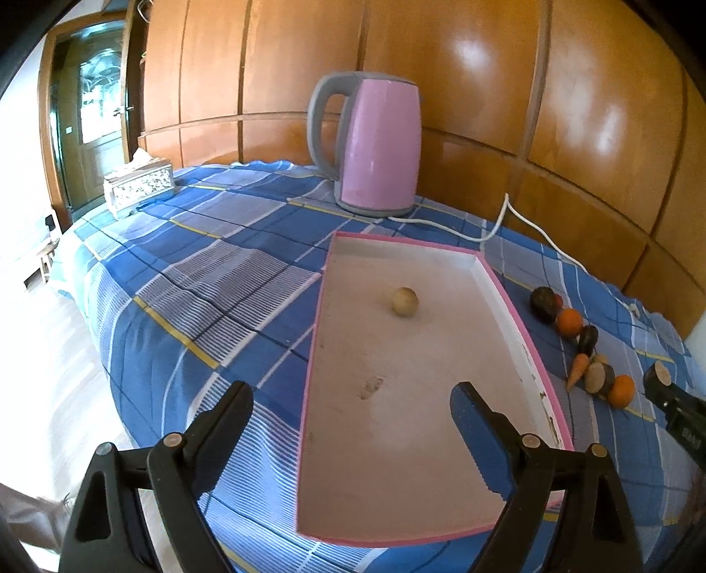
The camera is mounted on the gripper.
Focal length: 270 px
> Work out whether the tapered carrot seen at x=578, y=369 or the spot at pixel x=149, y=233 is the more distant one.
That's the spot at pixel x=149, y=233.
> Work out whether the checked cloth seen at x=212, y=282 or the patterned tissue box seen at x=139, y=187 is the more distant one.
That's the patterned tissue box.
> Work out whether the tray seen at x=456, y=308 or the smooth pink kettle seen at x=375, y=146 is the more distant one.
That's the smooth pink kettle.
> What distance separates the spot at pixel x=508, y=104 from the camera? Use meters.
Looks like 0.358 meters.
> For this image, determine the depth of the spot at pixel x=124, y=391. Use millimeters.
I'd say 202 millimeters.
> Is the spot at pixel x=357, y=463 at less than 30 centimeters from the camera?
yep
